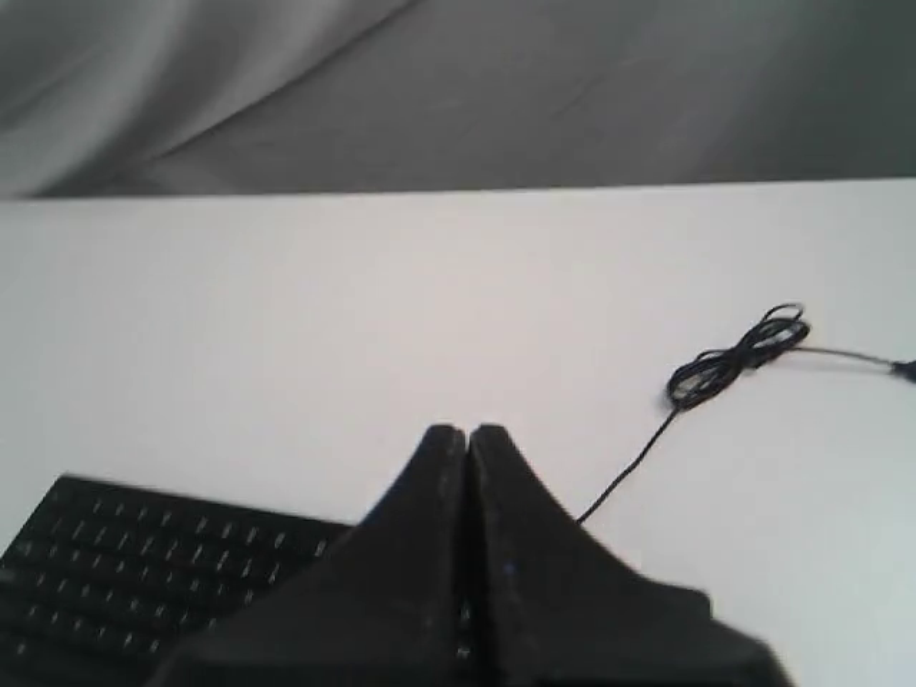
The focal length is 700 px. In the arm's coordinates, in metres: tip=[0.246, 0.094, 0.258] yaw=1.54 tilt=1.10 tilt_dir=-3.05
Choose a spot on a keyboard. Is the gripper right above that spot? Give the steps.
Keyboard: pixel (116, 571)
Spot straight below the gripper: below the image
Offset right in the image ≈ -0.269 m
Offset up in the image ≈ 0.115 m
Image right, in the arm's axes = (cos(yaw), sin(yaw)) = (cos(1.54), sin(1.54)) = (0.031, 1.000)
Image up, in the arm's axes = (-sin(yaw), cos(yaw)) = (-1.000, 0.031)
Move = offset right × image right + offset up × image up = -0.269 × (0.031, 1.000) + 0.115 × (-1.000, 0.031) = (-0.123, -0.265) m
Target = tip + move = (0.246, 0.094) + (-0.123, -0.265) = (0.123, -0.171) m
Distance to move = √((-0.123)² + (-0.265)²) = 0.292 m
Lined up (within 0.02 m)? 0.292 ≥ 0.02, so no
